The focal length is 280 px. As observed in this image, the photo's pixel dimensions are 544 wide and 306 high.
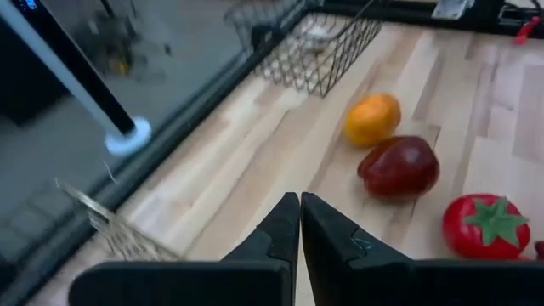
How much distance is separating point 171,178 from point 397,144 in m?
0.32

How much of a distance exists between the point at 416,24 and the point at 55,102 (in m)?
2.61

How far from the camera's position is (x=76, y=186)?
1620mm

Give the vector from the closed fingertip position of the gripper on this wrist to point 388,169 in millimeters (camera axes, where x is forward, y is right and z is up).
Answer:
(193, 116, 3)

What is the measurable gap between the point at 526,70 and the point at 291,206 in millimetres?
564

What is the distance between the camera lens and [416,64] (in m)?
0.50

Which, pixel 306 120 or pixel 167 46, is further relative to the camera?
pixel 167 46

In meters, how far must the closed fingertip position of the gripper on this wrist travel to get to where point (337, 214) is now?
0.03

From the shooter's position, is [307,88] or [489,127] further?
[307,88]

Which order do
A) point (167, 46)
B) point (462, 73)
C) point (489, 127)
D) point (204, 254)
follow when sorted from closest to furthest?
1. point (204, 254)
2. point (489, 127)
3. point (462, 73)
4. point (167, 46)

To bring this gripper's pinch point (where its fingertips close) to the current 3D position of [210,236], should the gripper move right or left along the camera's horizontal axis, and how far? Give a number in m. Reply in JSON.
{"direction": "left", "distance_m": 0.092}

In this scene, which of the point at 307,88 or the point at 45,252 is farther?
the point at 307,88

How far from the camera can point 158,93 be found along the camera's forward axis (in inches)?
82.09

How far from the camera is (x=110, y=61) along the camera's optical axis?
2.48 m

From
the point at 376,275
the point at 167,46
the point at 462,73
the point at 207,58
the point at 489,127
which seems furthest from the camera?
the point at 167,46

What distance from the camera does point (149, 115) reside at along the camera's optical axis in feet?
6.36

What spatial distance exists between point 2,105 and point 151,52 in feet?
3.79

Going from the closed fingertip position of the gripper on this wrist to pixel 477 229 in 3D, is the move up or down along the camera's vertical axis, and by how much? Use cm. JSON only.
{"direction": "down", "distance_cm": 4.8}

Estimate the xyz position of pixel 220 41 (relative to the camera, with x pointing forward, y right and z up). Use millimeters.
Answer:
(2447, -480, 1019)

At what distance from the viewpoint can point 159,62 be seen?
2382 mm

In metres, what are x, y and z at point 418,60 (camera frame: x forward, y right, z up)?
(0.506, 0.267, 0.176)

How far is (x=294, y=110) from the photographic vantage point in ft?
1.56

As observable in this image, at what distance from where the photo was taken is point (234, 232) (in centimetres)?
35.0

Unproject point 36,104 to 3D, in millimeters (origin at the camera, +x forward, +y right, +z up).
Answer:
(2075, -1810, 385)

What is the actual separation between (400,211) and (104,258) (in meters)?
0.38

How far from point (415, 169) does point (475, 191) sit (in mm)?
108

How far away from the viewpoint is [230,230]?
352 millimetres
